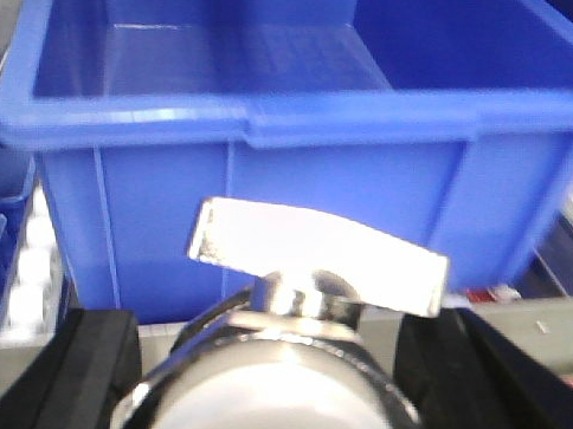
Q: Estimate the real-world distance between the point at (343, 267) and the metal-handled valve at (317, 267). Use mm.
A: Estimated: 5 mm.
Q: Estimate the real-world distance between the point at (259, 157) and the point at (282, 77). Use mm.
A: Estimated: 399 mm.
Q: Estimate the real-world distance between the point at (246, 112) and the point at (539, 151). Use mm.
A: Estimated: 171 mm.
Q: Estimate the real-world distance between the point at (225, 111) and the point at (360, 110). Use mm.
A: Estimated: 69 mm.
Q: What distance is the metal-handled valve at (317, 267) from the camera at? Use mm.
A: 110 mm.
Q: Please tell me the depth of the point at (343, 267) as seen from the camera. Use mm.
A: Roughly 110 mm from the viewpoint.
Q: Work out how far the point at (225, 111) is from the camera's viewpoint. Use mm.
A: Roughly 273 mm.
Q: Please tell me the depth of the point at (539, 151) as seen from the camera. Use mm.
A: I'd estimate 335 mm.
